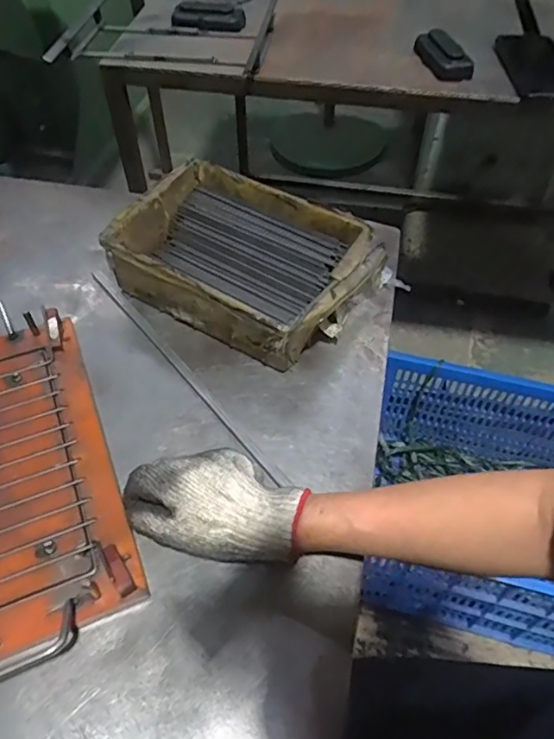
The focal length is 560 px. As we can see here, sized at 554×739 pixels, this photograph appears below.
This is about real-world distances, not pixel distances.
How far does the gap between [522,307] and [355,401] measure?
1.220 metres

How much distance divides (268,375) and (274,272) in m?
0.118

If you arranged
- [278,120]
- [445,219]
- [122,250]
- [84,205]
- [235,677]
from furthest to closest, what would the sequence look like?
[278,120]
[445,219]
[84,205]
[122,250]
[235,677]

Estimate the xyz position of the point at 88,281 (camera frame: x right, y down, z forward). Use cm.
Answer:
(-21.7, -10.1, 63.9)

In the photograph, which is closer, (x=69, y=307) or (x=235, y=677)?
(x=235, y=677)

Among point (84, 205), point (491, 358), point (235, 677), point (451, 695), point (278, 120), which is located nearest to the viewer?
point (235, 677)

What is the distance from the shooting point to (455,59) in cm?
72.7

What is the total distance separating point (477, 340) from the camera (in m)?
1.511

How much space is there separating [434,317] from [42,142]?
5.132 ft

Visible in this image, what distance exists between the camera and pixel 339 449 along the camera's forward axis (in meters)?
0.518

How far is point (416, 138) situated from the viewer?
1854mm

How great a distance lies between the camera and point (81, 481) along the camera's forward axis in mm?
480

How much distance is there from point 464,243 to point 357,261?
1.266m

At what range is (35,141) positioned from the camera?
6.718ft

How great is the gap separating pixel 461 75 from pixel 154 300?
0.490m

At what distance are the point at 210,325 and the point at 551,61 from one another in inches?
25.85

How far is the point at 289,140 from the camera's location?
6.771ft

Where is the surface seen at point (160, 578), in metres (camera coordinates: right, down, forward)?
(-0.094, 0.167, 0.444)

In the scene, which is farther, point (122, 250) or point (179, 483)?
point (122, 250)

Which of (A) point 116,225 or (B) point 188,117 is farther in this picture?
(B) point 188,117

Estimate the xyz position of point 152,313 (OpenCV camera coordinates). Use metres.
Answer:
(-0.138, -0.062, 0.614)

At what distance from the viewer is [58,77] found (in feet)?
6.177

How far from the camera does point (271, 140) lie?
2088mm
